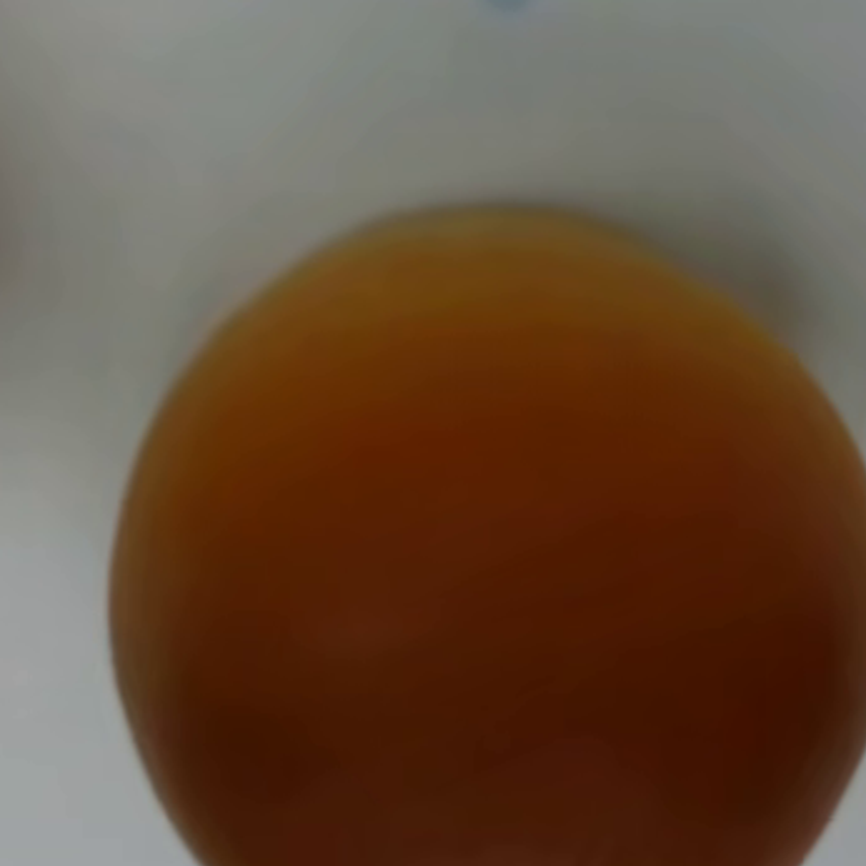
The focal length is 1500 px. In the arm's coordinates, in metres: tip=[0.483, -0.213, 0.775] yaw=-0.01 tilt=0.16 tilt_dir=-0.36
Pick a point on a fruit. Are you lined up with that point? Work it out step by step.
Fruit: at (506, 549)
Where the gripper would land: (461, 695)
Gap right in the picture ≈ 0.004 m
Gap up in the picture ≈ 0.011 m
Picture right, in the arm's axes = (cos(yaw), sin(yaw)) = (cos(-0.01), sin(-0.01)) = (1.000, -0.010)
Picture up, in the arm's axes = (-sin(yaw), cos(yaw)) = (0.010, 1.000)
Move = gap right × picture right + gap up × picture up = 0.004 × (1.000, -0.010) + 0.011 × (0.010, 1.000) = (0.004, 0.011) m
Goal = tip + move = (0.483, -0.213) + (0.004, 0.011) = (0.487, -0.202) m
Length of the move = √(0.004² + 0.011²) = 0.012 m
Lined up (within 0.02 m)? 0.012 < 0.02, so yes
